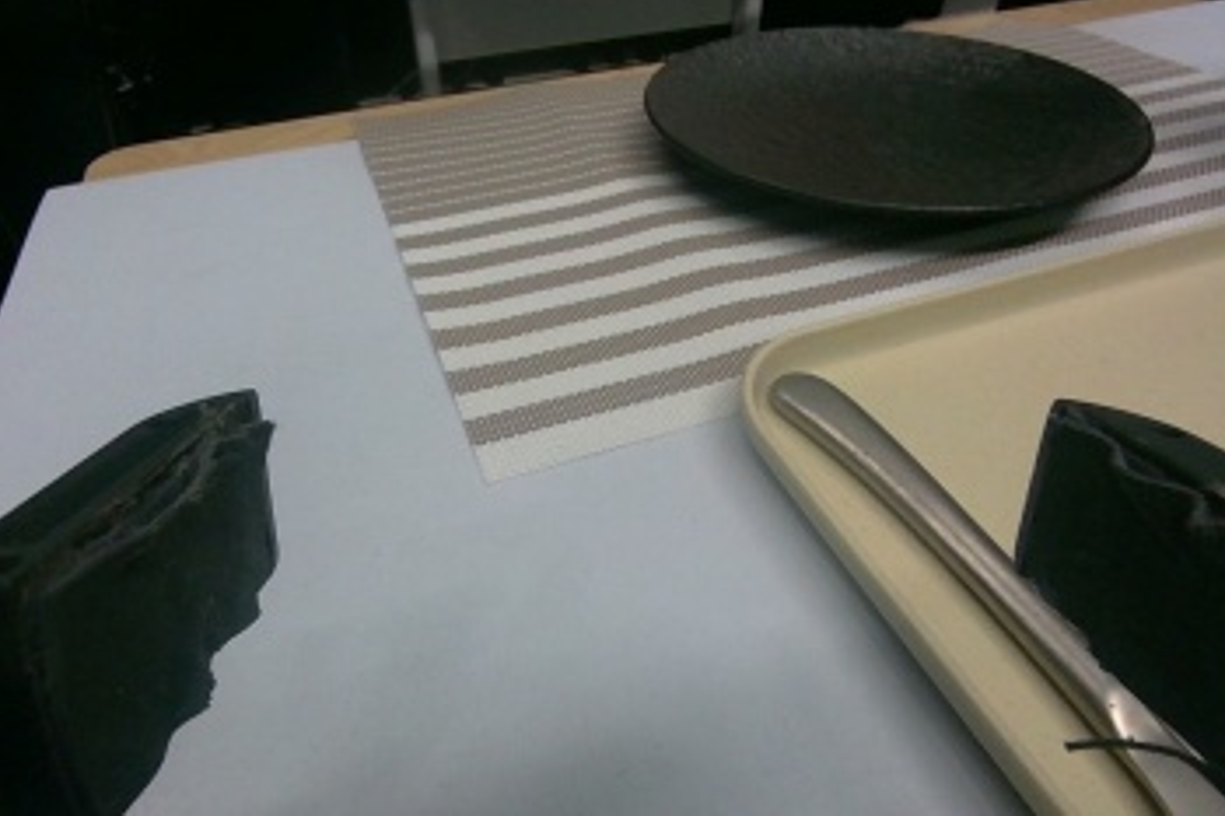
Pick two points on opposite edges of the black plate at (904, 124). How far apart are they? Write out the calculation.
Actual size ≈ 20.2 cm
Opposite edges: (644, 102), (1154, 141)
Size in the image = √((1154 − 644)² + (141 − 102)²) = 511 px
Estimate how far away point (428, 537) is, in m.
0.189
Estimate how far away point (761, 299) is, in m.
0.260
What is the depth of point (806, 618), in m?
0.169
